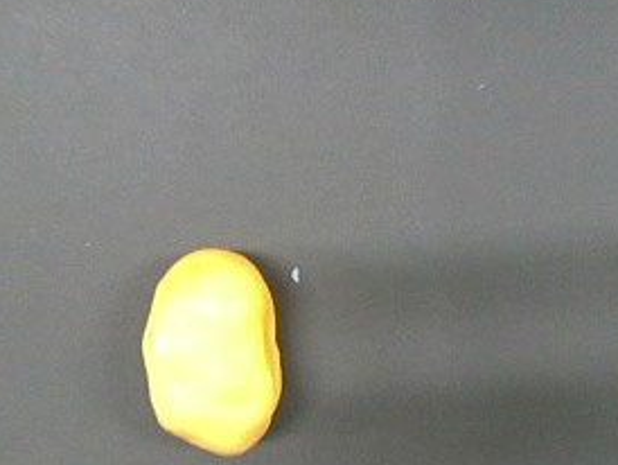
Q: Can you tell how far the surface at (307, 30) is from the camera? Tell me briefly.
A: 15.8 inches, roughly.
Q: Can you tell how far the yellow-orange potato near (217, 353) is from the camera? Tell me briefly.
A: 14.6 inches, roughly.
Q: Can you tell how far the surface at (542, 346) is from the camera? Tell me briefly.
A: 16.7 inches, roughly.
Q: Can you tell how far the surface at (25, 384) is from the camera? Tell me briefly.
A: 16.7 inches, roughly.
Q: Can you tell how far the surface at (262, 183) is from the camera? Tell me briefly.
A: 16.2 inches, roughly.
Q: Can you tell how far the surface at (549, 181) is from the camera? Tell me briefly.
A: 16.3 inches, roughly.
